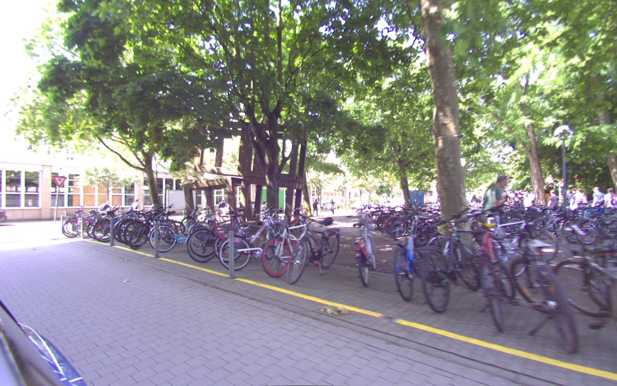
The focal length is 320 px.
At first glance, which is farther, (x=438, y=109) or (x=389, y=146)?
(x=389, y=146)

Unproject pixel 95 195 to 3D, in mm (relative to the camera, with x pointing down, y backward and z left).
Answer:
(322, -30347, 19683)

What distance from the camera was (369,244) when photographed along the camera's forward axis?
936 centimetres

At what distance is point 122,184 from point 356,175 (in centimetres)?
2367

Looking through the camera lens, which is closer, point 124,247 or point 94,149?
point 124,247

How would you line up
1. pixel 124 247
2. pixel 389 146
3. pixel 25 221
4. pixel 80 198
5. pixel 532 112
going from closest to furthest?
pixel 124 247, pixel 389 146, pixel 532 112, pixel 25 221, pixel 80 198

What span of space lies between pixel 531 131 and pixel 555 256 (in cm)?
2002

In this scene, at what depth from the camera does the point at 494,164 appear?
4188cm

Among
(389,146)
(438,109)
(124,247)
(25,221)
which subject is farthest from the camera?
(25,221)

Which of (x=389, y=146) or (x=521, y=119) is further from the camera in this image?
(x=521, y=119)

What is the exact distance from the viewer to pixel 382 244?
9.45 m

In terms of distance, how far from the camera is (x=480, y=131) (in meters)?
40.2

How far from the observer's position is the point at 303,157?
48.9 ft

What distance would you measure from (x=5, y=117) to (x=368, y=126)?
1541 centimetres

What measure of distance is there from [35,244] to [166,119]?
7813mm

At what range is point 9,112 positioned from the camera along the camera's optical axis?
1374 centimetres

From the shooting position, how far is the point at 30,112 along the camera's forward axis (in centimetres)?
1495

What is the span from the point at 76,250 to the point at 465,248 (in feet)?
32.6

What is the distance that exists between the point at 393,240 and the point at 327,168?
46.9 feet

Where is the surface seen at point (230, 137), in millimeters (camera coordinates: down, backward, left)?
(-1201, -7293, 1670)

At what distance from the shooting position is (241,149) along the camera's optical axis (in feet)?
43.4

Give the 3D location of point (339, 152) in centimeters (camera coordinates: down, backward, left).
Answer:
(-172, -1456, -161)

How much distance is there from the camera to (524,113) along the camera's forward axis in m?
22.6
